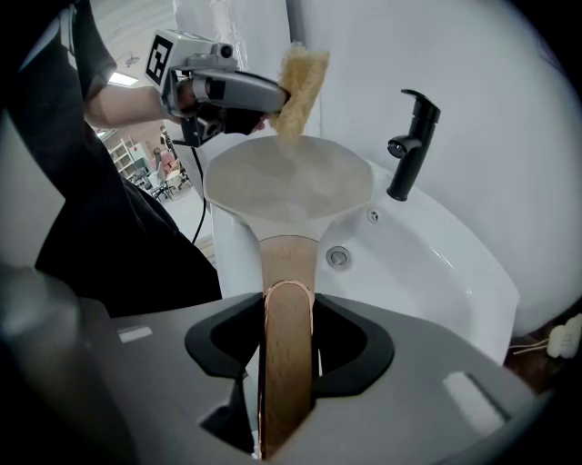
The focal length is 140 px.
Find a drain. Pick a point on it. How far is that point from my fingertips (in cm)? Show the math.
Where the fingertips would meet: pixel (283, 293), depth ≈ 10.7 cm
Drain: pixel (338, 257), depth ≈ 28.6 cm
Forward = object depth - fingertip depth = 28.6 - 10.7 = 17.9 cm
Right of the fingertips ≈ 10.9 cm
Down from the fingertips ≈ 0.9 cm
Straight-line distance = sqrt(forward^2 + right^2 + down^2) = sqrt(17.9^2 + 10.9^2 + 0.9^2) = 21.0 cm
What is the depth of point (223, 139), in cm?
34.4
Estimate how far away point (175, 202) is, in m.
2.120
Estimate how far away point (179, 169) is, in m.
2.111
